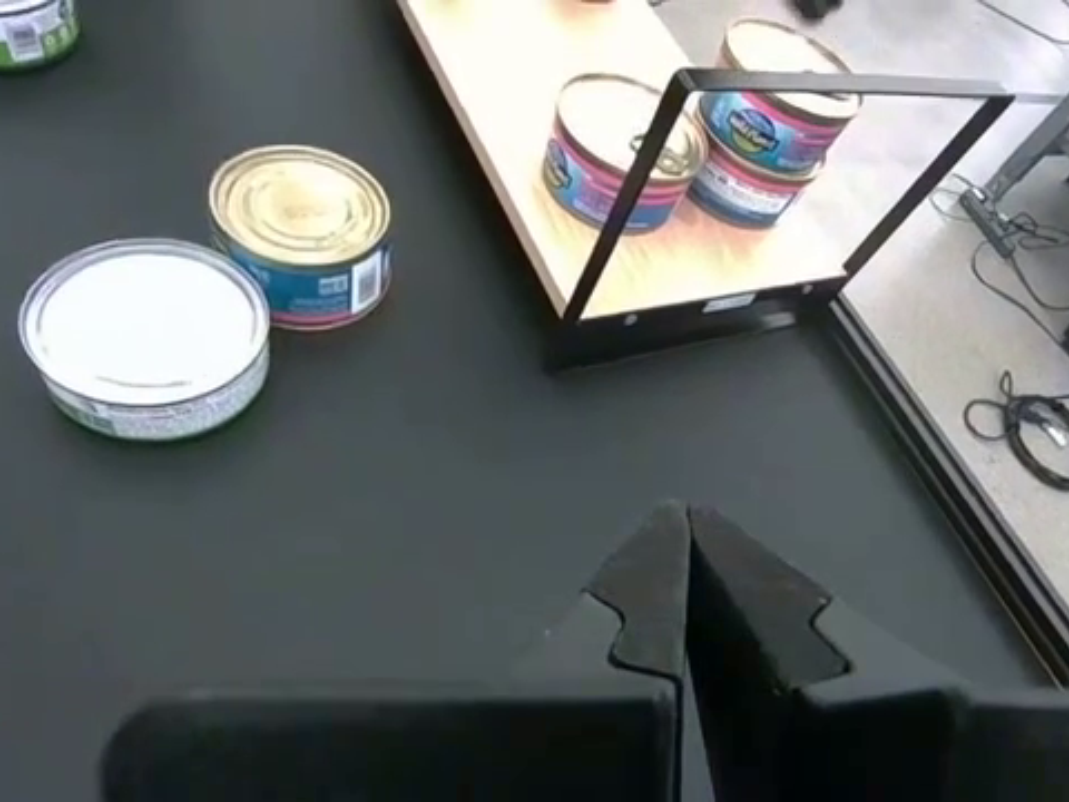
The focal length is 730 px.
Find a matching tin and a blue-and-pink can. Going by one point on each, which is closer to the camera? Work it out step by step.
Matching tin: at (297, 199), depth: about 33.4 cm
Blue-and-pink can: at (778, 125), depth: about 38.4 cm
Compare the depths: 33.4 < 38.4
Answer: matching tin
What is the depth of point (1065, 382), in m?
2.125
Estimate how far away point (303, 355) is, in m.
0.343
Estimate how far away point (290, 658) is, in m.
0.269
